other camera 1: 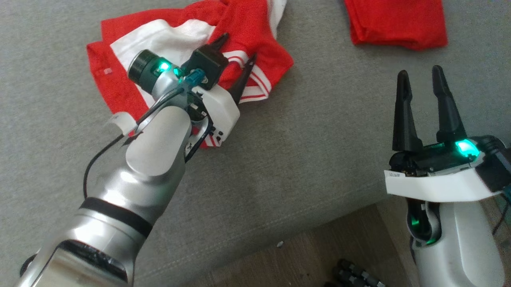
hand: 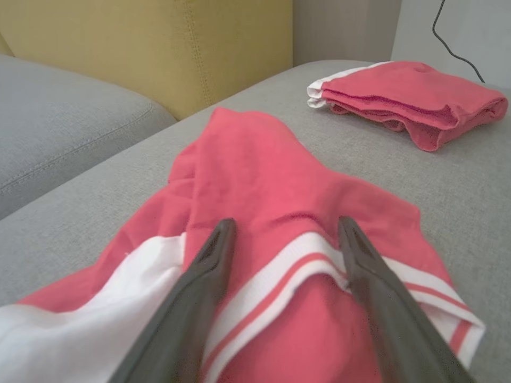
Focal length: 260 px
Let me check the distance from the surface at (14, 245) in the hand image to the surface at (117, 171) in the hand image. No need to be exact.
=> 101 millimeters
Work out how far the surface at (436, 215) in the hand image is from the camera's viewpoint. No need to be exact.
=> 177 millimeters
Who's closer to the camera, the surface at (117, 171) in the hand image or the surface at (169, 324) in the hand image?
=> the surface at (169, 324) in the hand image
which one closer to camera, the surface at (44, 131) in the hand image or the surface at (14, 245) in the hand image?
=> the surface at (14, 245) in the hand image
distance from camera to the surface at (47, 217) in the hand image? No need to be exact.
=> 229 millimeters
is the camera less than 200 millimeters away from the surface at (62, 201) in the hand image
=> no
